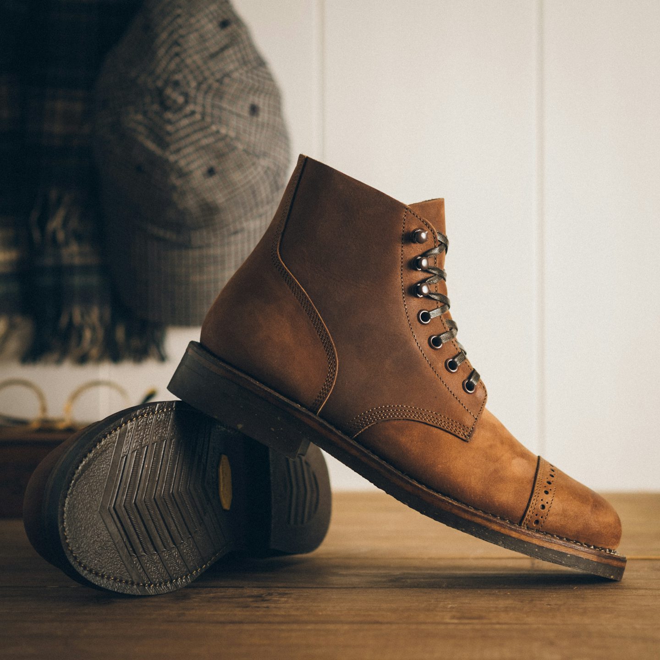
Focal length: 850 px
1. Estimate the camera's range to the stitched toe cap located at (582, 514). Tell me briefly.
I'd say 0.518 m.
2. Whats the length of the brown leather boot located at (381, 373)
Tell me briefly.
Roughly 0.302 m.
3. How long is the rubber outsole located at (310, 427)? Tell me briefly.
Probably 0.299 m.
